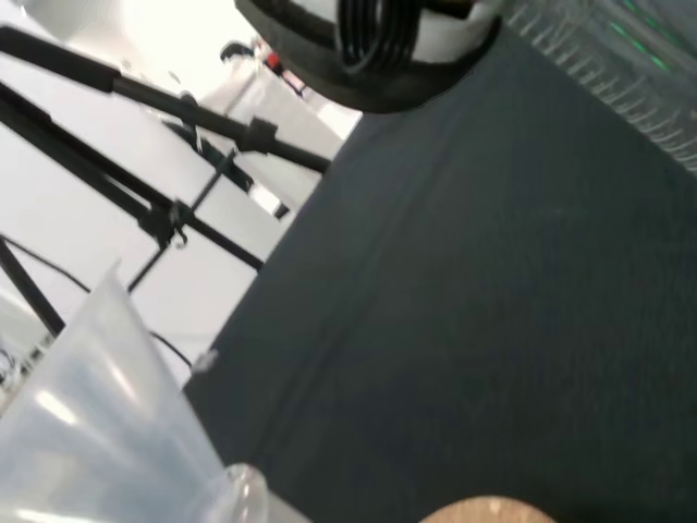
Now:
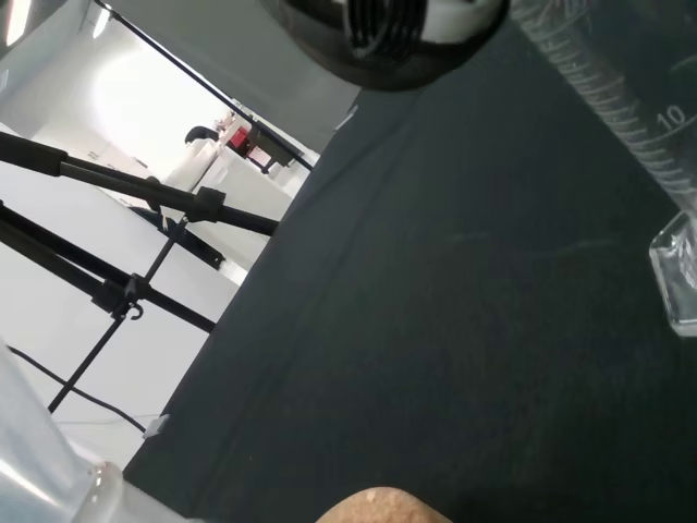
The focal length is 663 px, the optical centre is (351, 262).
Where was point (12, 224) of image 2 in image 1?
[60, 141]
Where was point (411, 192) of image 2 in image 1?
[494, 151]
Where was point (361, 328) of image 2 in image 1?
[439, 296]
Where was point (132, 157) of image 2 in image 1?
[165, 69]
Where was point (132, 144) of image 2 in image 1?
[166, 57]
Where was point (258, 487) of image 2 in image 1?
[325, 447]
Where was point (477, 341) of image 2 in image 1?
[589, 335]
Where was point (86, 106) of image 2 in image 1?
[122, 13]
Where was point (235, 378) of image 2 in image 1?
[291, 324]
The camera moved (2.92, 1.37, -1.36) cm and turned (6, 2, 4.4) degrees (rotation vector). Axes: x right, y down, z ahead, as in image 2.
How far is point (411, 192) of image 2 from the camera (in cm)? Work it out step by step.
In image 1: (494, 151)
Lens distortion: small
Without the rotation = (494, 151) rotated by (-6, -2, -4.4) degrees = (462, 212)
Parallax in x = 462 − 411 = 51 px
Pixels from centre = 462 − 351 = 111 px
Depth = (focal length × move right − pixels from centre × move ahead) ÷ parallax = (663 × 2.92 − 111 × (-1.36)) ÷ 51 = (1935.96 − (-150.96)) ÷ 51 = 2086.92 ÷ 51 = 40.9 cm
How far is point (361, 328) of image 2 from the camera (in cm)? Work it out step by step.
In image 1: (439, 296)
Lens distortion: small
Without the rotation = (439, 296) rotated by (-6, -2, -4.4) degrees = (421, 360)
Parallax in x = 421 − 361 = 60 px
Pixels from centre = 421 − 351 = 70 px
Depth = (focal length × move right − pixels from centre × move ahead) ÷ parallax = (663 × 2.92 − 70 × (-1.36)) ÷ 60 = (1935.96 − (-95.2)) ÷ 60 = 2031.16 ÷ 60 = 33.9 cm
